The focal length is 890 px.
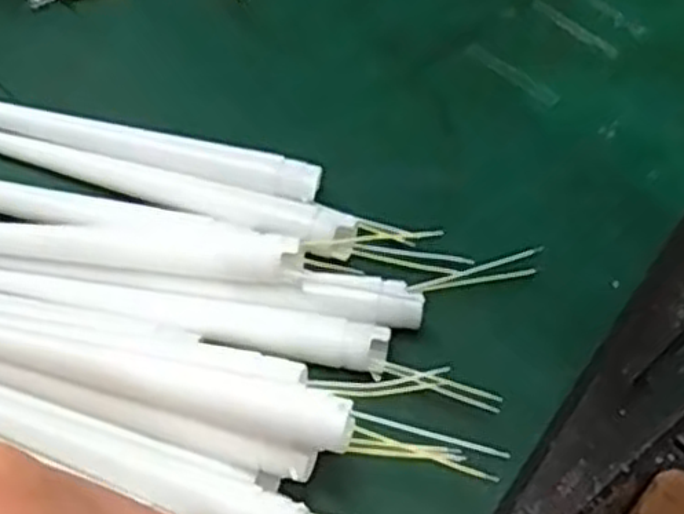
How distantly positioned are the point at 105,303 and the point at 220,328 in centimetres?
2.8

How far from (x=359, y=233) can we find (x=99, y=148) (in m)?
0.071

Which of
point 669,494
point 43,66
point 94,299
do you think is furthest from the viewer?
point 43,66

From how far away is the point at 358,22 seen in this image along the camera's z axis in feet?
0.879

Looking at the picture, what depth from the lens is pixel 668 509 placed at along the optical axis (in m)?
0.182

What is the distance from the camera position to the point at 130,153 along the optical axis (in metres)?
0.224

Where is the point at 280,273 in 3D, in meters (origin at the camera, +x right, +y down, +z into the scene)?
(-0.014, 0.004, 0.204)

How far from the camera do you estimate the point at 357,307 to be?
0.208 metres

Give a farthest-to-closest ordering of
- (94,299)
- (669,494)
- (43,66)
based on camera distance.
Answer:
(43,66), (94,299), (669,494)

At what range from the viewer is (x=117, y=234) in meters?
0.214

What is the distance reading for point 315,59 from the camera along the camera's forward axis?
0.855ft

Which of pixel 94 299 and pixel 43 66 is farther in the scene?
pixel 43 66

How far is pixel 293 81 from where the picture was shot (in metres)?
0.258

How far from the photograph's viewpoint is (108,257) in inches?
8.29

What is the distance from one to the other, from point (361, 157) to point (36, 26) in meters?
0.107

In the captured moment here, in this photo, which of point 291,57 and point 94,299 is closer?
point 94,299

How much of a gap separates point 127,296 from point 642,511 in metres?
0.119

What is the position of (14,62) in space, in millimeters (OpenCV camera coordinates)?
(-98, -58, 257)

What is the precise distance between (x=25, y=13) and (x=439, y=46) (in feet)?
0.407

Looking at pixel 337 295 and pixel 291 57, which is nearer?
pixel 337 295

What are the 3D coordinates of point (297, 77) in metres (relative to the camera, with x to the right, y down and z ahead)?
(-0.013, -0.052, 0.259)

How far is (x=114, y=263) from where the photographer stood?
0.689ft

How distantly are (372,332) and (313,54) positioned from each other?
97 millimetres
